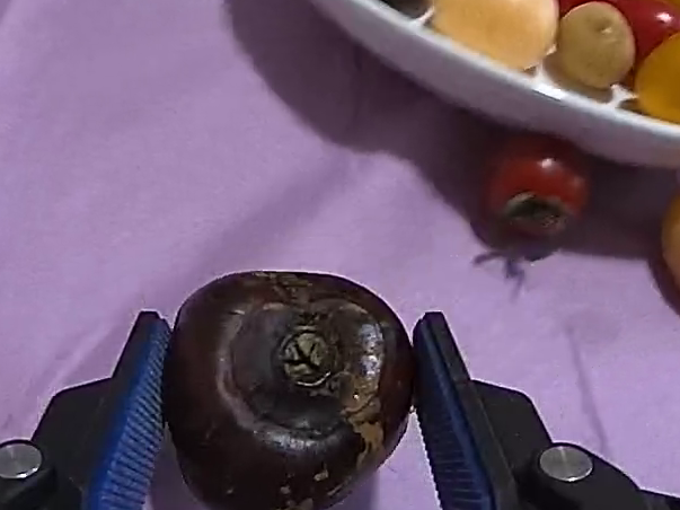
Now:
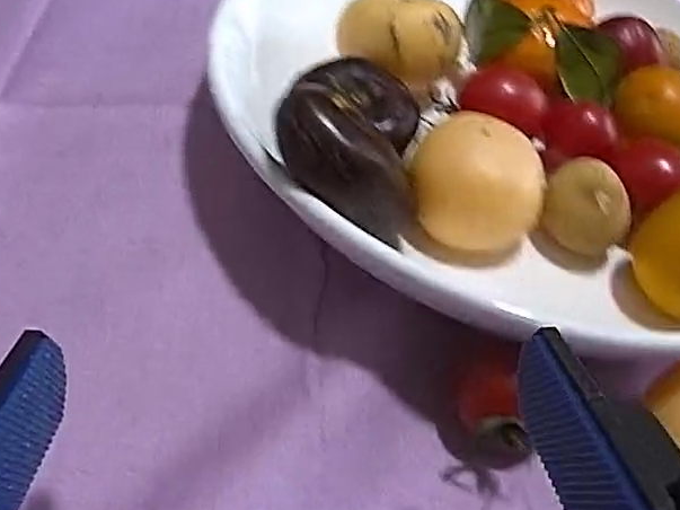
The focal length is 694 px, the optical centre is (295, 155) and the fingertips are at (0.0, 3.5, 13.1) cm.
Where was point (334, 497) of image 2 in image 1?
[372, 264]
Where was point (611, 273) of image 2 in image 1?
[617, 105]
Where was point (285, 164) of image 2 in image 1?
out of view
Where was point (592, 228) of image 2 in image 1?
[600, 60]
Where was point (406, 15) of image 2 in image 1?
out of view
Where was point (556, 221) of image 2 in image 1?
[567, 53]
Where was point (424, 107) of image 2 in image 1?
out of view
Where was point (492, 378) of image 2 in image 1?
[522, 163]
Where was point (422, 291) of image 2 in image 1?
[458, 78]
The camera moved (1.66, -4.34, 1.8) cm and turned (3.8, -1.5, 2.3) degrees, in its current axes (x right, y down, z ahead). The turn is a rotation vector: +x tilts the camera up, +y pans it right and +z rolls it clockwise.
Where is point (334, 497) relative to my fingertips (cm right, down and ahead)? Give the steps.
In image 1: (372, 264)
Lens distortion: too large to triangulate
Depth: about 15.5 cm
Right of the camera: about 0.9 cm
Down from the camera: about 8.3 cm
From the fingertips = (right, down, depth) - fingertips = (0.9, 8.3, 15.5) - (0.0, 3.5, 13.1) = (0.9, 4.8, 2.4) cm
Between the fingers? no
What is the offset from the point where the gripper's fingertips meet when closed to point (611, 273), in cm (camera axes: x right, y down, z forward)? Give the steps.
In image 1: (617, 105)
Lens distortion: too large to triangulate
Depth: about 19.8 cm
Right of the camera: about 9.8 cm
Down from the camera: about 3.7 cm
From the fingertips = (right, down, depth) - fingertips = (9.8, 3.7, 19.8) - (0.0, 3.5, 13.1) = (9.8, 0.2, 6.7) cm
Between the fingers? no
